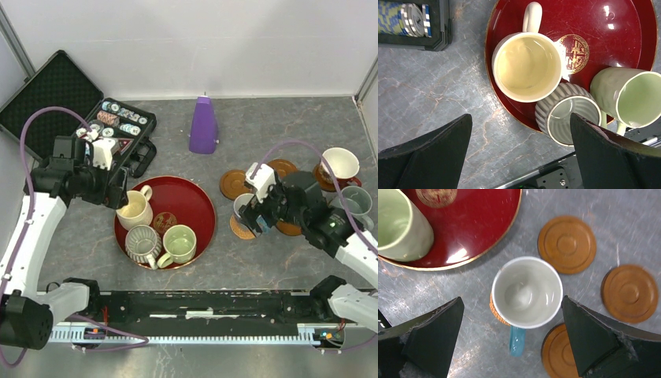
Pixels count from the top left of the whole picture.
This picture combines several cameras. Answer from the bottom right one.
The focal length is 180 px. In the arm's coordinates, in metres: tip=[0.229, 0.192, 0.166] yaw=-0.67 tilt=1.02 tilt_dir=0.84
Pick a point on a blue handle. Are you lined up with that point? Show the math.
Blue handle: pixel (517, 341)
Where the gripper would land, going straight down: (504, 302)
Offset right in the image ≈ 0.011 m
Offset up in the image ≈ -0.046 m
Image right, in the arm's axes = (cos(yaw), sin(yaw)) = (cos(-0.67), sin(-0.67)) = (0.784, -0.621)
Image up, in the arm's axes = (-sin(yaw), cos(yaw)) = (0.621, 0.784)
Move = offset right × image right + offset up × image up = 0.011 × (0.784, -0.621) + (-0.046) × (0.621, 0.784) = (-0.020, -0.043) m
Target = tip + move = (0.229, 0.192) + (-0.020, -0.043) = (0.209, 0.149) m
Length of the move = √((-0.020)² + (-0.043)²) = 0.047 m
Lined up (within 0.02 m)? 0.047 ≥ 0.02, so no
